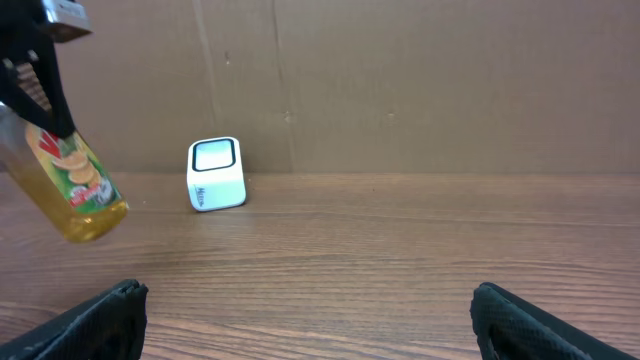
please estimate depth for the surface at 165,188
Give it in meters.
0.639 m
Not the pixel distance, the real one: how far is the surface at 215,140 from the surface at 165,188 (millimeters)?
153 mm
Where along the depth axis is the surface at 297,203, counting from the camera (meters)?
0.542 m
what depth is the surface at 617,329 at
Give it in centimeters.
28.6 cm
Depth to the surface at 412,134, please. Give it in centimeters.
58.7 cm
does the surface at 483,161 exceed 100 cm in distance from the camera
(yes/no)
no
